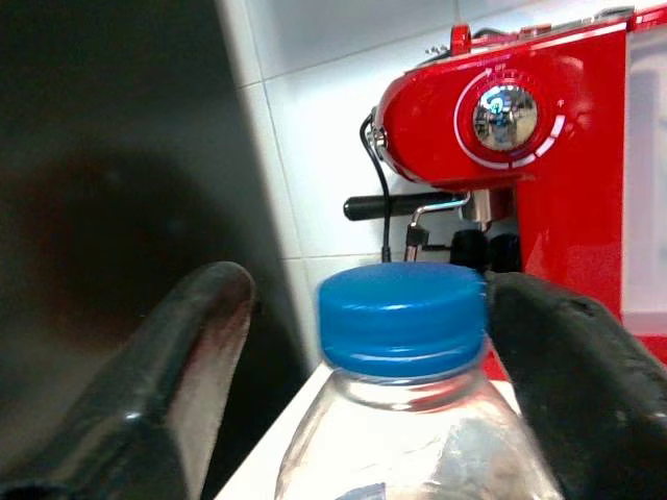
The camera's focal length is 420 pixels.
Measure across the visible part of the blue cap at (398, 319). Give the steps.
Physical size ≈ 3.4 cm
Endpoints: (320, 319), (487, 319)
Size in pixels = 487 - 320 = 167 px
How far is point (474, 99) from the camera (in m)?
0.297
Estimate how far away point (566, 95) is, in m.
0.276
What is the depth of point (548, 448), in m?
0.075
